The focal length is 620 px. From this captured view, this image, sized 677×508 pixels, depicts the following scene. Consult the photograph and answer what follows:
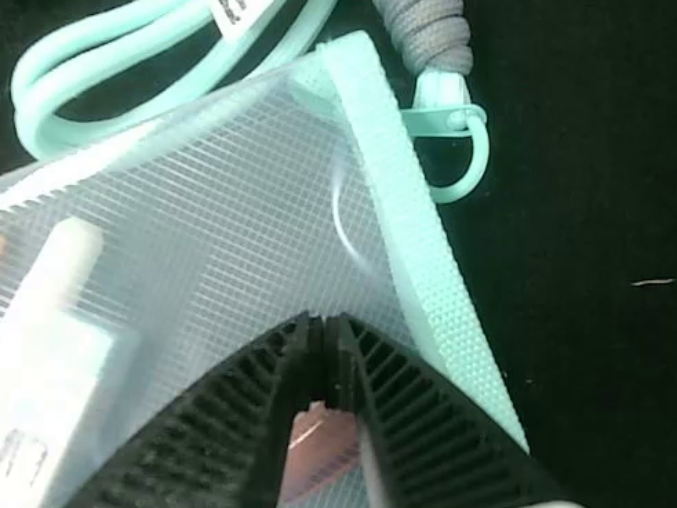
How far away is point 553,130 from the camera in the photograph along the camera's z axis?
0.141 meters

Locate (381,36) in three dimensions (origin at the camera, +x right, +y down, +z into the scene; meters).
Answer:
(0.010, -0.051, 0.146)

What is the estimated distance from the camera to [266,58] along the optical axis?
0.146 meters

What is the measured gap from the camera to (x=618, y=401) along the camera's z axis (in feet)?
0.446

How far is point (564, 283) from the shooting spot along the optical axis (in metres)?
0.139

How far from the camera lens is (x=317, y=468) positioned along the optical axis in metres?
0.134

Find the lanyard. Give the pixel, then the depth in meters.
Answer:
[142, 42], 0.141 meters

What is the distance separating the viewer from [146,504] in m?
0.086

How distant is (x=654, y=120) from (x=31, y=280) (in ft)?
0.472

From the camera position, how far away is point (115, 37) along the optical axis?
0.471 feet

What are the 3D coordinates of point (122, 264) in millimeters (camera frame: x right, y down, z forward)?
(-48, 2, 142)

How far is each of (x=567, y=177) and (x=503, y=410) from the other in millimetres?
54

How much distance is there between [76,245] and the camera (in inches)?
5.56

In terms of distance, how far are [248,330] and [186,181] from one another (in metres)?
0.036

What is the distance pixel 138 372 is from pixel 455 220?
3.10 inches
